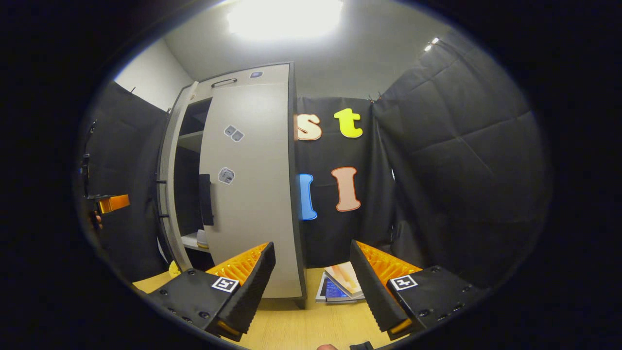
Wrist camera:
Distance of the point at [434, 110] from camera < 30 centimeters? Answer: no
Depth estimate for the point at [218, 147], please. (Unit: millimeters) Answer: roughly 351 millimeters
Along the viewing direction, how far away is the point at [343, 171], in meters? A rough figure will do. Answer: roughly 1.03 meters
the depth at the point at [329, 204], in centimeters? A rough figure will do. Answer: roughly 100 centimeters
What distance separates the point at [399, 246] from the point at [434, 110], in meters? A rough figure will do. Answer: roughly 0.95 meters
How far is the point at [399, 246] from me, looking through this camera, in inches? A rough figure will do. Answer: roughly 33 inches
